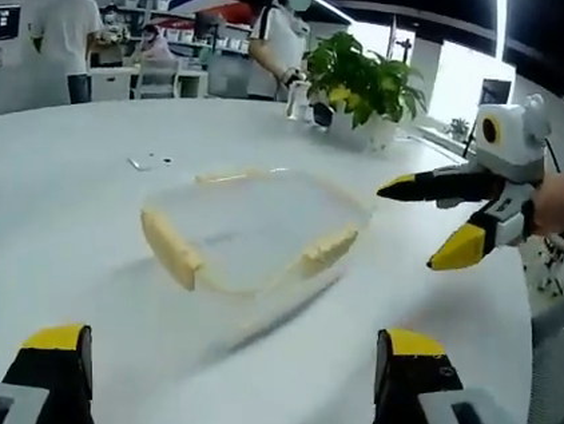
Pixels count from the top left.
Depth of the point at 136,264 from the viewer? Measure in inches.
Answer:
9
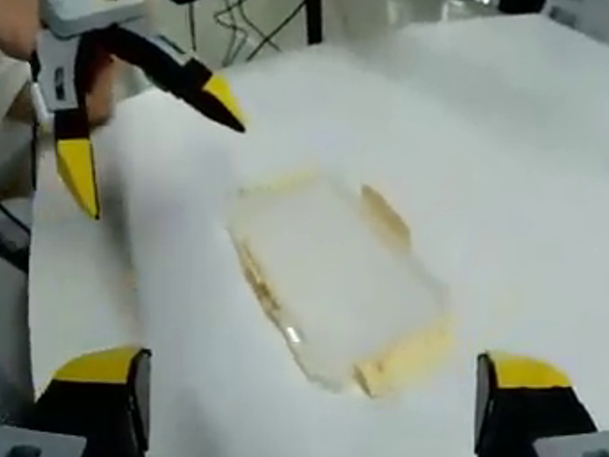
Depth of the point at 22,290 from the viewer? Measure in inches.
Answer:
11
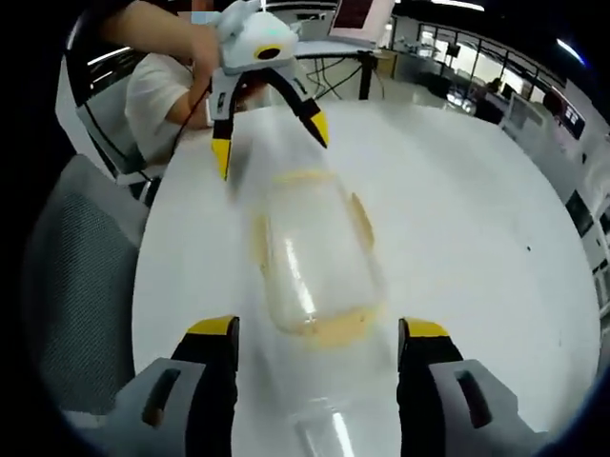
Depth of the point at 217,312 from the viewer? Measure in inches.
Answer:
6
